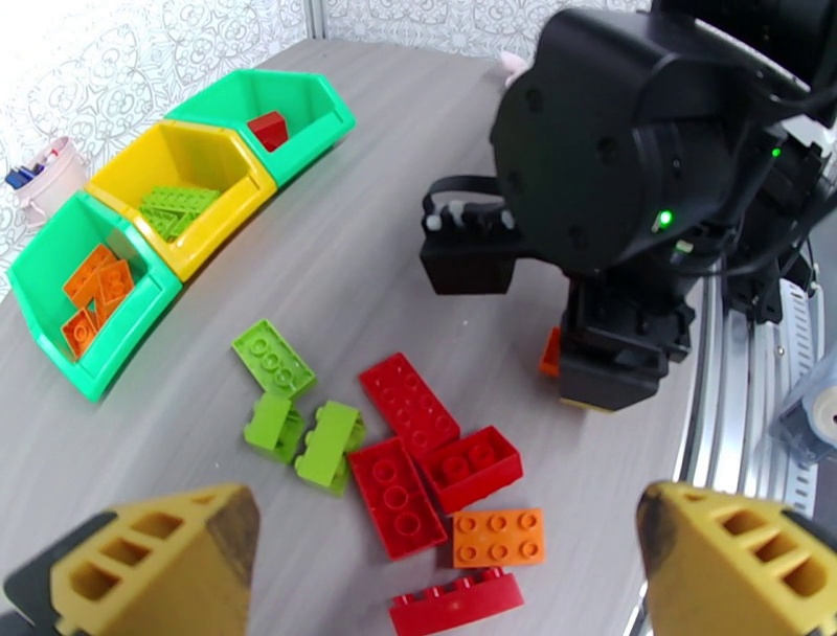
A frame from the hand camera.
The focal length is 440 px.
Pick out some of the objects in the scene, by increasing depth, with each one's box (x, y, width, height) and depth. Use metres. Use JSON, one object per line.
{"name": "red toy brick", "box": [389, 568, 135, 68], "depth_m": 0.173}
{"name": "orange toy brick", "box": [453, 508, 92, 60], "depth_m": 0.202}
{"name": "red toy brick", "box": [348, 437, 100, 123], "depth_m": 0.208}
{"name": "red toy brick", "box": [420, 427, 103, 87], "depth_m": 0.221}
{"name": "green toy brick", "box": [244, 393, 60, 71], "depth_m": 0.226}
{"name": "green toy brick", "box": [294, 401, 72, 95], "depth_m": 0.227}
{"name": "red toy brick", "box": [359, 353, 101, 107], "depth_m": 0.249}
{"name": "orange toy brick", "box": [62, 309, 35, 50], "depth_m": 0.270}
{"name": "green toy brick", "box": [232, 320, 84, 80], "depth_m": 0.276}
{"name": "orange toy brick", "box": [94, 260, 40, 68], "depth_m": 0.293}
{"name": "orange toy brick", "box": [63, 244, 53, 65], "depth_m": 0.295}
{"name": "green toy brick", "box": [139, 205, 42, 36], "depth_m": 0.350}
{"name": "green toy brick", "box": [142, 186, 79, 31], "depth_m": 0.358}
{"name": "yellow plastic bin", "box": [86, 120, 191, 161], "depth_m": 0.384}
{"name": "red toy brick", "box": [248, 111, 41, 42], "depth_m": 0.415}
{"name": "green plastic bin", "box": [166, 69, 190, 118], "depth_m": 0.424}

